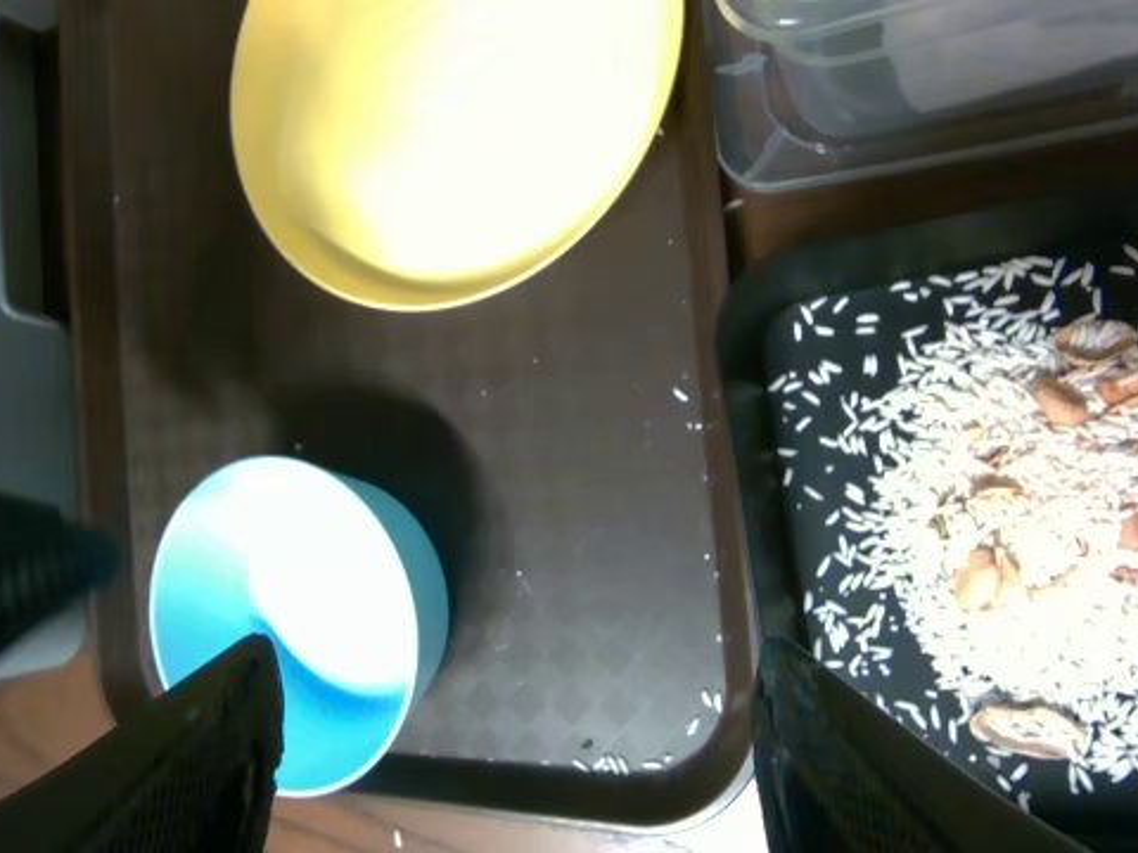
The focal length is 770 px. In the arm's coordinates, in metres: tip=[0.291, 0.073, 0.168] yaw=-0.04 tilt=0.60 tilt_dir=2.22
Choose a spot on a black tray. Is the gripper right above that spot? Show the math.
Black tray: at (1075, 226)
Where the gripper would land: (721, 543)
Offset right in the image ≈ 0.098 m
Offset up in the image ≈ 0.095 m
Image right, in the arm's axes = (cos(yaw), sin(yaw)) = (cos(-0.04), sin(-0.04)) = (0.999, -0.040)
Image up, in the arm's axes = (-sin(yaw), cos(yaw)) = (0.040, 0.999)
Move = offset right · image right + offset up · image up = 0.098 · (0.999, -0.040) + 0.095 · (0.040, 0.999) = (0.102, 0.091) m
New position = tip + move = (0.291, 0.073) + (0.102, 0.091) = (0.393, 0.164) m
Distance to move = √(0.102² + 0.091²) = 0.137 m
Lined up (within 0.02 m)? 0.137 ≥ 0.02, so no
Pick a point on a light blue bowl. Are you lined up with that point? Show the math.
Light blue bowl: at (295, 555)
Where the gripper would land: (721, 543)
Offset right in the image ≈ -0.173 m
Offset up in the image ≈ -0.015 m
Image right, in the arm's axes = (cos(yaw), sin(yaw)) = (cos(-0.04), sin(-0.04)) = (0.999, -0.040)
Image up, in the arm's axes = (-sin(yaw), cos(yaw)) = (0.040, 0.999)
Move = offset right · image right + offset up · image up = -0.173 · (0.999, -0.040) + (-0.015) · (0.040, 0.999) = (-0.173, -0.008) m
New position = tip + move = (0.291, 0.073) + (-0.173, -0.008) = (0.118, 0.065) m
Distance to move = √((-0.173)² + (-0.008)²) = 0.173 m
Lined up (within 0.02 m)? 0.173 ≥ 0.02, so no
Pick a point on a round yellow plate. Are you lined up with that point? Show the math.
Round yellow plate: at (444, 119)
Where the gripper would land: (721, 543)
Offset right in the image ≈ -0.102 m
Offset up in the image ≈ 0.158 m
Image right, in the arm's axes = (cos(yaw), sin(yaw)) = (cos(-0.04), sin(-0.04)) = (0.999, -0.040)
Image up, in the arm's axes = (-sin(yaw), cos(yaw)) = (0.040, 0.999)
Move = offset right · image right + offset up · image up = -0.102 · (0.999, -0.040) + 0.158 · (0.040, 0.999) = (-0.096, 0.162) m
New position = tip + move = (0.291, 0.073) + (-0.096, 0.162) = (0.195, 0.235) m
Distance to move = √((-0.096)² + 0.162²) = 0.188 m
Lined up (within 0.02 m)? 0.188 ≥ 0.02, so no
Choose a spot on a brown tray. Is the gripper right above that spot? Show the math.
Brown tray: at (496, 406)
Where the gripper would land: (721, 543)
Offset right in the image ≈ -0.082 m
Offset up in the image ≈ 0.047 m
Image right, in the arm's axes = (cos(yaw), sin(yaw)) = (cos(-0.04), sin(-0.04)) = (0.999, -0.040)
Image up, in the arm's axes = (-sin(yaw), cos(yaw)) = (0.040, 0.999)
Move = offset right · image right + offset up · image up = -0.082 · (0.999, -0.040) + 0.047 · (0.040, 0.999) = (-0.080, 0.050) m
New position = tip + move = (0.291, 0.073) + (-0.080, 0.050) = (0.211, 0.123) m
Distance to move = √((-0.080)² + 0.050²) = 0.094 m
Lined up (within 0.02 m)? 0.094 ≥ 0.02, so no
